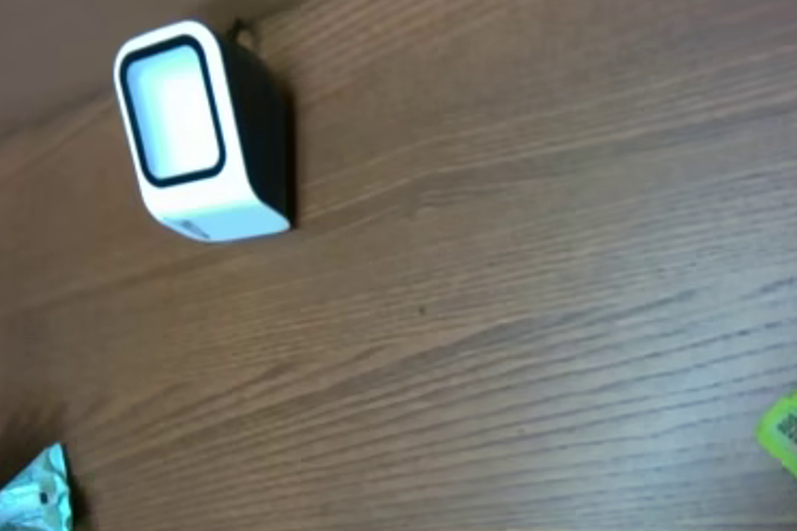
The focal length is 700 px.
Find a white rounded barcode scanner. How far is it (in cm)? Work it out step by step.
Position in the image: (203, 97)
Edge pixels: (184, 23), (234, 239)
Span in the image = √((234 - 184)² + (239 - 23)²) = 222 px
True span ≈ 13.8 cm
Depth = focal length · true span / span in the image = 700 · 13.8 / 222 = 43.5 cm
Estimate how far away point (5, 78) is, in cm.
56.2
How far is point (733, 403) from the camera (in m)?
0.36
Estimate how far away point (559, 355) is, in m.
0.40
